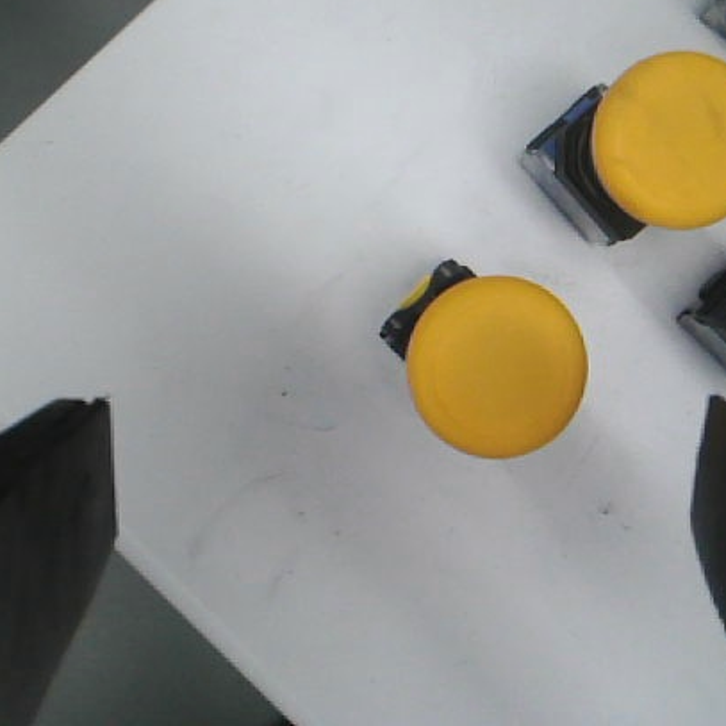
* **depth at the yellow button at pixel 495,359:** 18.2 cm
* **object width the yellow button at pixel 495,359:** 3.8 cm
